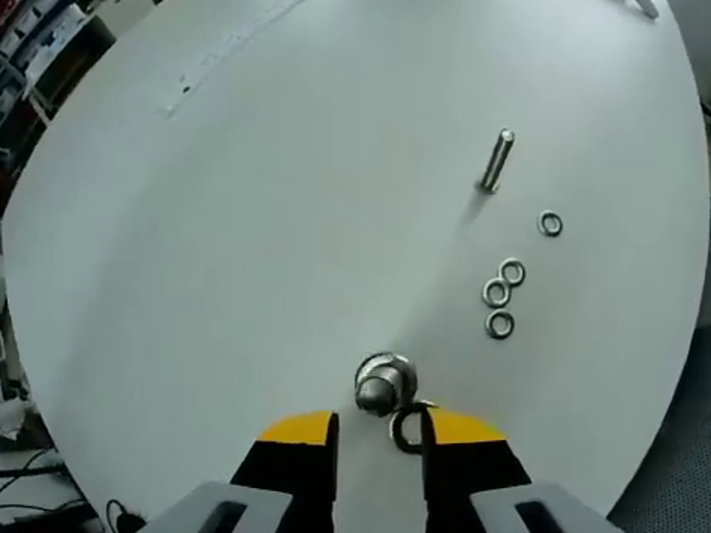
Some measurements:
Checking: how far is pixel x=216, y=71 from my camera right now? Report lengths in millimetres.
309

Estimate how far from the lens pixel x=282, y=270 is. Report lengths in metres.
0.221

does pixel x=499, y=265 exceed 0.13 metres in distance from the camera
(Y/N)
Y

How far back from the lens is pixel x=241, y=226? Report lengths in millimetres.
237

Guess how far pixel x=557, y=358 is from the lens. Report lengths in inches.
6.8

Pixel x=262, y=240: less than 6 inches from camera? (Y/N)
N

